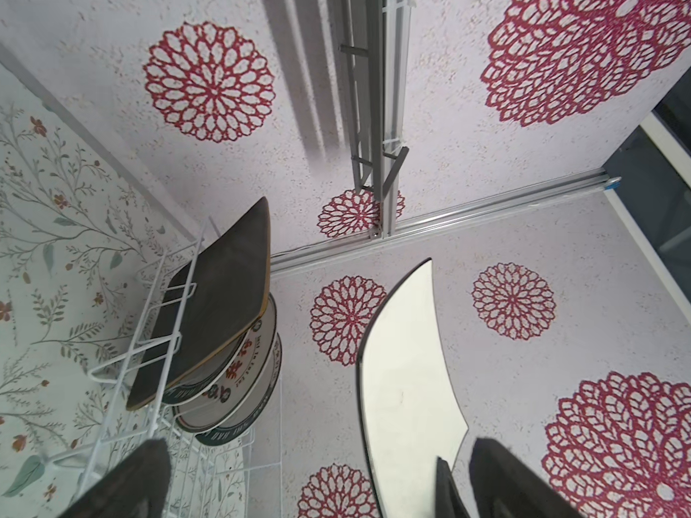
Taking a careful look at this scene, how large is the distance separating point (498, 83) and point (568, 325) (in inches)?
20.05

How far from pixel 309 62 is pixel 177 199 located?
34.1cm

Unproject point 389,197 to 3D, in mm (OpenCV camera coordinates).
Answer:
(86, -122, 711)

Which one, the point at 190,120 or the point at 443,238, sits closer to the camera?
the point at 190,120

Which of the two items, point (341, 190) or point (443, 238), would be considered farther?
point (443, 238)

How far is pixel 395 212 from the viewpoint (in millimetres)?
764

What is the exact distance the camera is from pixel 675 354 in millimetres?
727

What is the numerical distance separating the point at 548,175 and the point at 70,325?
94.7 centimetres

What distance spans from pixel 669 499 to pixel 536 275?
426 mm

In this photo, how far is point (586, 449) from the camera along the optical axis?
2.192ft

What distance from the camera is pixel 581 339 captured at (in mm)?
747

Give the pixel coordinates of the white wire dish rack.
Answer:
(158, 303)

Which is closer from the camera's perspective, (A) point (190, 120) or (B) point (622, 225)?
(A) point (190, 120)

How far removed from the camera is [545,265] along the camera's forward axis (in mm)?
815

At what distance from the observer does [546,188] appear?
2.800 ft

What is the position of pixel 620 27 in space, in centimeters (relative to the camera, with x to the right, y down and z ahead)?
(39.6, -31.3, 52.5)

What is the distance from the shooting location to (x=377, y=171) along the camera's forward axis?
46.5 centimetres

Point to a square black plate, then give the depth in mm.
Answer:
[214, 303], 338 mm

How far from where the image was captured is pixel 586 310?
2.528 feet
